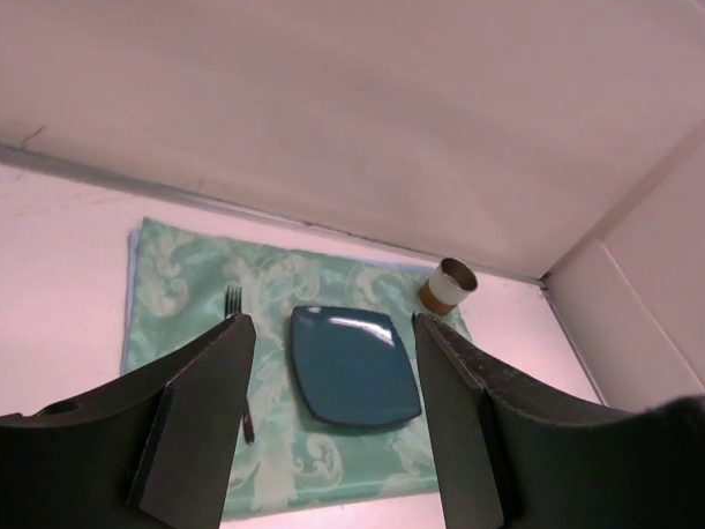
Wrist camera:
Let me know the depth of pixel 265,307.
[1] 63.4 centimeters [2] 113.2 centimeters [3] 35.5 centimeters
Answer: [1] 63.4 centimeters
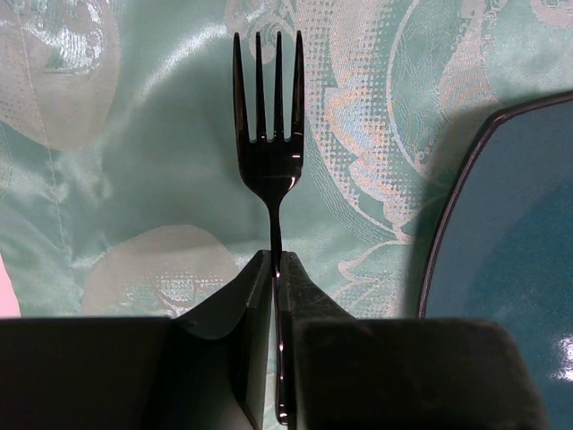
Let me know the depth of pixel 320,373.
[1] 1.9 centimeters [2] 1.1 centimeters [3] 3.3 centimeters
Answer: [3] 3.3 centimeters
